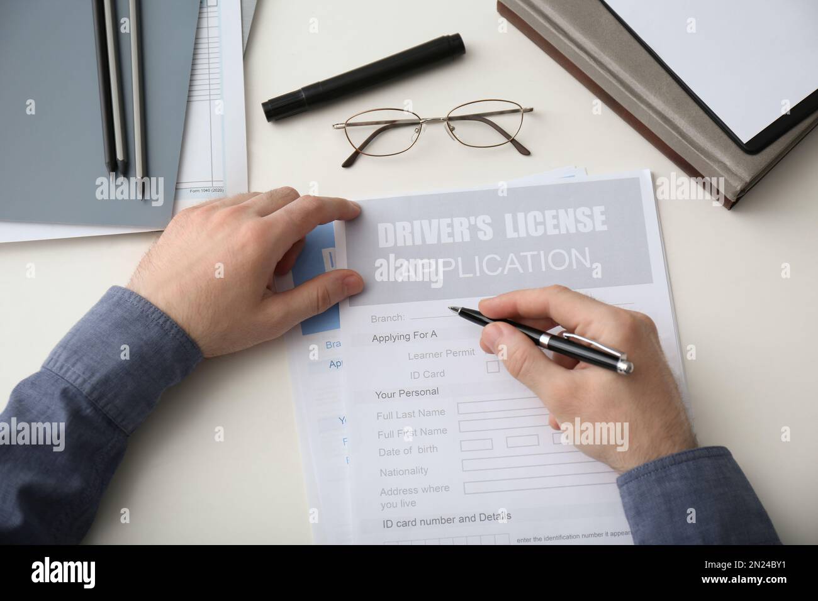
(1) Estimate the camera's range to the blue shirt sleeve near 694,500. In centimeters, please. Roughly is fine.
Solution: 48 centimeters
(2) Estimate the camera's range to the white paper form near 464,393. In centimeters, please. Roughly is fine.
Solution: 54 centimeters
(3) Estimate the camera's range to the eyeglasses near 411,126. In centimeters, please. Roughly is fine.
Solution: 59 centimeters
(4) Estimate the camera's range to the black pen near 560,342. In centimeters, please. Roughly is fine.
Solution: 50 centimeters
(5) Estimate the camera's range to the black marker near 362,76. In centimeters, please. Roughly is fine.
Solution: 59 centimeters
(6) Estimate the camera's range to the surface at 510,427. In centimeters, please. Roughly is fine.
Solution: 53 centimeters
